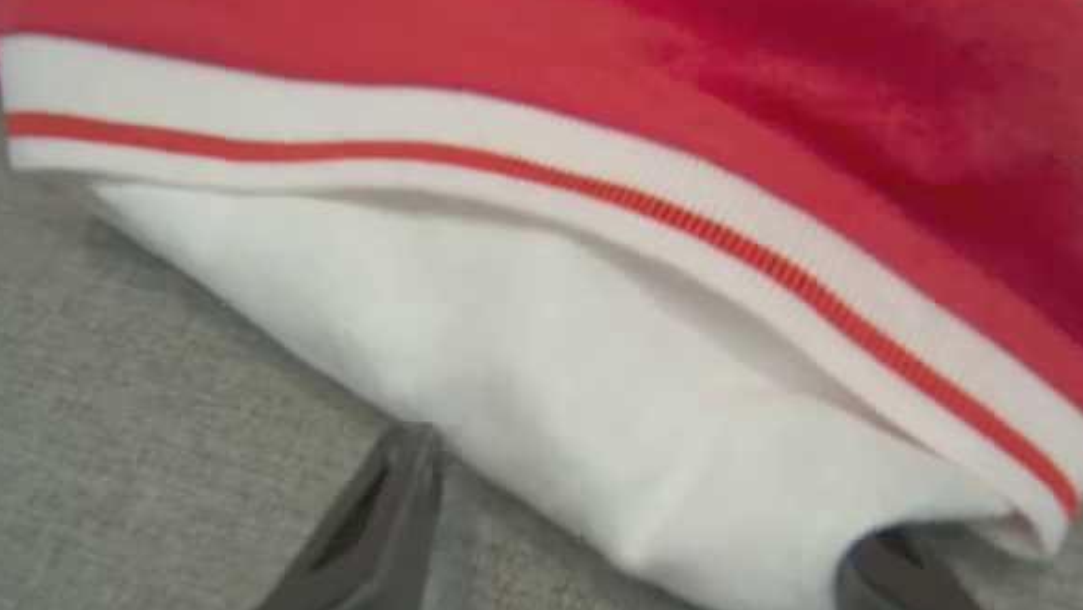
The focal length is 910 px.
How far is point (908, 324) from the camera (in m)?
0.099
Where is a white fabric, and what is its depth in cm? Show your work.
Location: (601, 379)
Endpoints: (468, 466), (609, 249)
Apparent size = √((609 − 468)² + (466 − 249)²) = 259 px
Real size ≈ 3.1 cm
Depth = focal length × real size ÷ apparent size = 910 × 3.1 ÷ 259 = 10.9 cm
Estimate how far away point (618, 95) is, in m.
0.111
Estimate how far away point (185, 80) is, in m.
0.121
